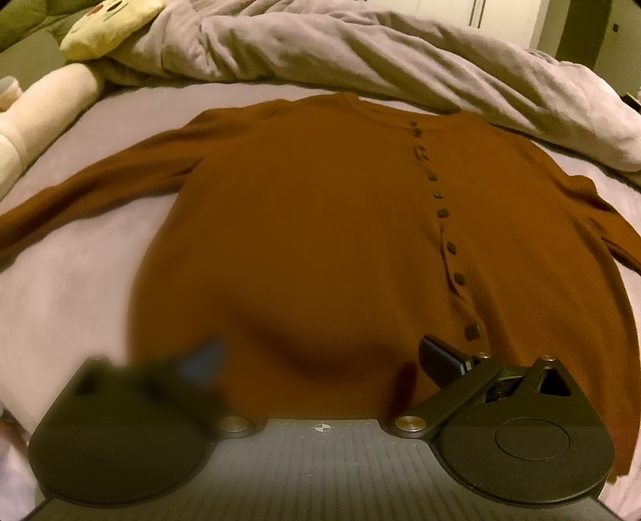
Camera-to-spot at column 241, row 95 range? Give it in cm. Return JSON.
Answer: {"result_cm": 43.1}
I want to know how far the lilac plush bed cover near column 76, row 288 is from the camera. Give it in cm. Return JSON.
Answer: {"result_cm": 20.2}
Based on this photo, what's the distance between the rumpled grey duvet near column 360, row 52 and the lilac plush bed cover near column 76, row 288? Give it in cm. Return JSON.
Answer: {"result_cm": 50.8}
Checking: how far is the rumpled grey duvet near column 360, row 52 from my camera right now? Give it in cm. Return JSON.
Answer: {"result_cm": 40.1}
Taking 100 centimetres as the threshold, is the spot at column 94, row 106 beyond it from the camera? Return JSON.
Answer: {"result": false}
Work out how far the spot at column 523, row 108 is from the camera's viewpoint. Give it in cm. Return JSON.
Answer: {"result_cm": 37.1}
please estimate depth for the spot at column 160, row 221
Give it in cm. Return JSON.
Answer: {"result_cm": 25.3}
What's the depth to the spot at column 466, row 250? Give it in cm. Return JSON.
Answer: {"result_cm": 22.1}
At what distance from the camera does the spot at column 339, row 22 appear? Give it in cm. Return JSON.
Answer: {"result_cm": 39.9}
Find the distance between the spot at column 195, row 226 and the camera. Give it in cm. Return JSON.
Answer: {"result_cm": 23.2}
